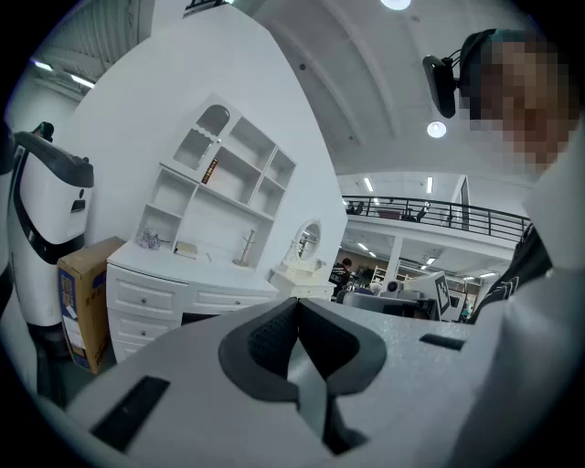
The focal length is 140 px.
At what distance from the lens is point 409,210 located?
3.106 meters

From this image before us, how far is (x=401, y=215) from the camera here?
10.117 feet

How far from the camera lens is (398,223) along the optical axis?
2995 millimetres

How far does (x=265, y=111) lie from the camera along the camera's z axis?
3.297 ft

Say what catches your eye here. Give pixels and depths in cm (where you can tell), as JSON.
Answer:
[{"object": "shelf hutch", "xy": [219, 182], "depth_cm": 93.4}, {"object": "drawers", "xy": [147, 301]}]

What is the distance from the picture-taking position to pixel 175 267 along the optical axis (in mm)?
549

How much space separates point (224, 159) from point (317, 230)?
1.373 metres

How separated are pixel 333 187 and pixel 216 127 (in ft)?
5.469

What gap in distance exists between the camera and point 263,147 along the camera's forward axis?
1.043m

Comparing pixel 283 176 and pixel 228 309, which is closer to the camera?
pixel 228 309

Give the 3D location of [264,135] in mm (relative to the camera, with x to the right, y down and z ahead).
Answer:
(-231, -764, 924)

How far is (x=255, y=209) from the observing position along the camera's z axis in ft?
3.294

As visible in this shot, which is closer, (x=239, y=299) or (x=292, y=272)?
(x=239, y=299)

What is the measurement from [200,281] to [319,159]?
5.857 feet

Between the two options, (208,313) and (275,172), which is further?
(275,172)

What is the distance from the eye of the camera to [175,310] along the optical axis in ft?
1.471

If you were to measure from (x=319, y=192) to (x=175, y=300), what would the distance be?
1759 mm

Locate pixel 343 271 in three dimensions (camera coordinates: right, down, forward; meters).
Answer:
(0.872, 0.679, 2.335)
